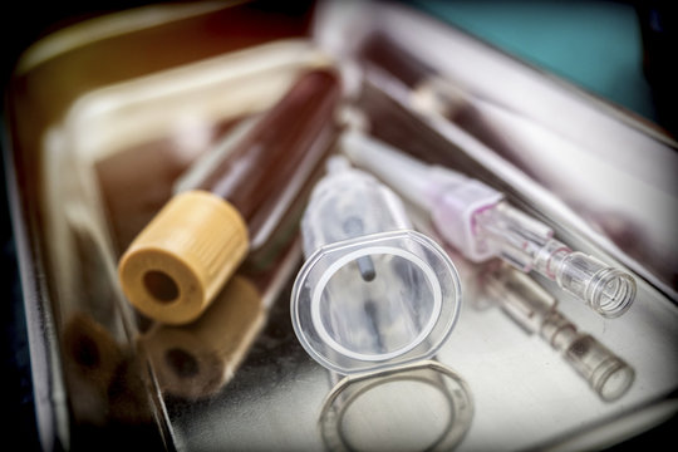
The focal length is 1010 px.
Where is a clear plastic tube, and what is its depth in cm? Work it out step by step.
Location: (492, 226)
Endpoints: (342, 138), (630, 304)
Size in the image = sqrt((630 - 342)^2 + (304 - 138)^2) = 332 px
Real size: about 5.4 cm
Distance = focal length * real size / size in the image = 1010 * 5.4 / 332 = 16.4 cm
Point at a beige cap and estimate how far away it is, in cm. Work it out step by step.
Location: (183, 258)
Endpoints: (139, 310), (229, 204)
Size in the image = sqrt((229 - 139)^2 + (310 - 204)^2) = 139 px
Real size: about 2.2 cm
Distance = focal length * real size / size in the image = 1010 * 2.2 / 139 = 16.0 cm
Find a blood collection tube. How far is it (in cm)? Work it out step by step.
Location: (229, 206)
Endpoints: (138, 309), (339, 80)
Size in the image = sqrt((339 - 138)^2 + (309 - 80)^2) = 305 px
Real size: about 5.0 cm
Distance = focal length * real size / size in the image = 1010 * 5.0 / 305 = 16.6 cm
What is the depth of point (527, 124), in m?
0.19
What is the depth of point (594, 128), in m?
0.18
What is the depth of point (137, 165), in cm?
19.9
